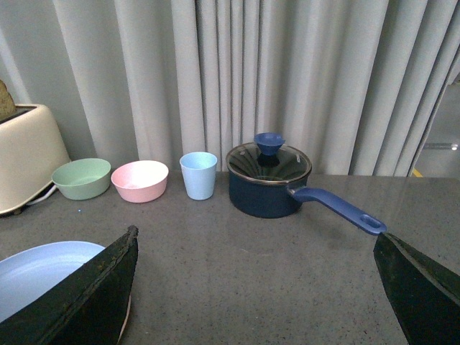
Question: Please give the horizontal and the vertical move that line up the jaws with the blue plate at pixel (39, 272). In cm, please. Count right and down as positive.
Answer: -28.6, +25.8

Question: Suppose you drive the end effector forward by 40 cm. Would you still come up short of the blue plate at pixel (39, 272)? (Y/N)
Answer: N

